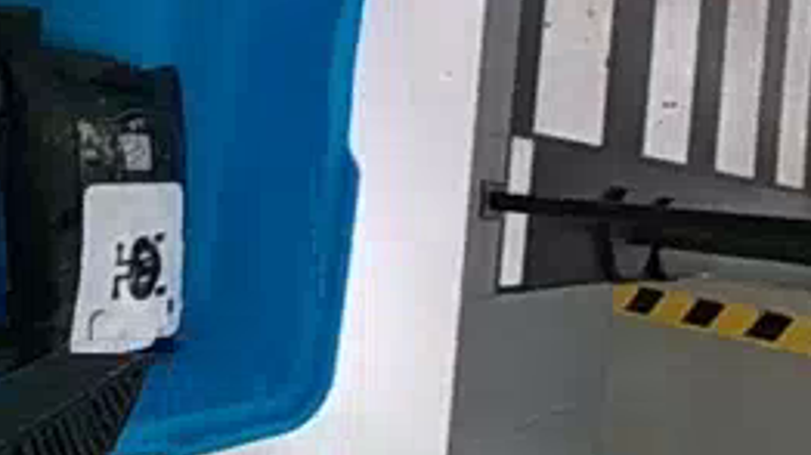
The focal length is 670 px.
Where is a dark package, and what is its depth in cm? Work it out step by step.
Position in the image: (97, 137)
Edges: (7, 202), (184, 202)
Size in pixels = 184 − 7 = 177 px
Physical size ≈ 6.7 cm
Distance from the camera = focal length × physical size / size in pixels = 670 × 6.7 / 177 = 25.4 cm
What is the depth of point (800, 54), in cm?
365.9
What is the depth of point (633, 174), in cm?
232.8
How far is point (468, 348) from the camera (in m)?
1.713
